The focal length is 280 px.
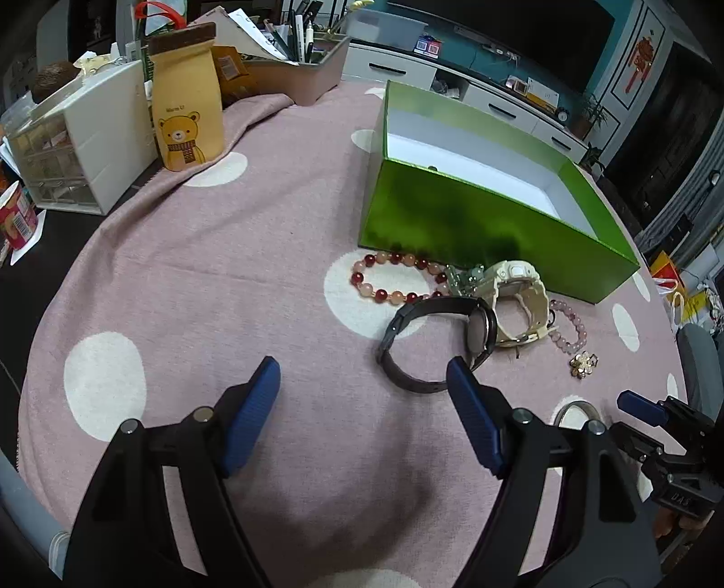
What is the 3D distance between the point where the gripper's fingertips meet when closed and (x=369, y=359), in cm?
2.3

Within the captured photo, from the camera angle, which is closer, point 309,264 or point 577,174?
point 309,264

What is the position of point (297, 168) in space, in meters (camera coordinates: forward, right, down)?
(0.234, -0.058, -0.108)

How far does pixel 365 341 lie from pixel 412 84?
72.86 inches

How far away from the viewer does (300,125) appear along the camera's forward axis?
28.5 cm

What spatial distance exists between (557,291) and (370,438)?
215 mm

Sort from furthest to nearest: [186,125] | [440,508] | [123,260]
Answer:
[186,125], [123,260], [440,508]

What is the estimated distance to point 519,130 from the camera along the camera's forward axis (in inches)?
10.76

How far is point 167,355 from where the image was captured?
4.90 inches

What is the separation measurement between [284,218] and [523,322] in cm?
20.1

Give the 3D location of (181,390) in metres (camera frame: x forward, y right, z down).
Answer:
(0.117, -0.096, 0.055)

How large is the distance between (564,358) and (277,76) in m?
0.45

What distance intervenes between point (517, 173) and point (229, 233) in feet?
1.21

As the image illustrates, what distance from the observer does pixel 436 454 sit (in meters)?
0.13

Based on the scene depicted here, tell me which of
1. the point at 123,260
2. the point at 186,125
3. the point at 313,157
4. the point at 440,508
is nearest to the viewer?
the point at 440,508

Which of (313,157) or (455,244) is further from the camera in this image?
(313,157)

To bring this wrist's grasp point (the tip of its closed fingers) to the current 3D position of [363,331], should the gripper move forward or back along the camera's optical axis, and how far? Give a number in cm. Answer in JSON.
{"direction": "forward", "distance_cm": 3.1}

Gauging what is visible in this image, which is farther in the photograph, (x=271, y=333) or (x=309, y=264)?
(x=309, y=264)

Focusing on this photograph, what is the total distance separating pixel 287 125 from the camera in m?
0.28

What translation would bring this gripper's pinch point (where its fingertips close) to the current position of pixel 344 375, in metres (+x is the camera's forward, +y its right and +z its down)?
(0.014, -0.009, 0.013)

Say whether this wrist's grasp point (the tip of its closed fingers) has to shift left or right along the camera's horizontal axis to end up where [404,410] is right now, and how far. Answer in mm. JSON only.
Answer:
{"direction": "right", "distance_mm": 23}

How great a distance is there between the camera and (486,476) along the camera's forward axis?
123 mm

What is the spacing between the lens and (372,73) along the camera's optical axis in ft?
4.48

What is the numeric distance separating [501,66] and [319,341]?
2.33 meters

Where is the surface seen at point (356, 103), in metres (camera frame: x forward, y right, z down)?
(0.361, -0.008, -0.281)

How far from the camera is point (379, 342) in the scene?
0.16 meters

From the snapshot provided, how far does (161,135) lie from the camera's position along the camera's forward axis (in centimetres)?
17.4
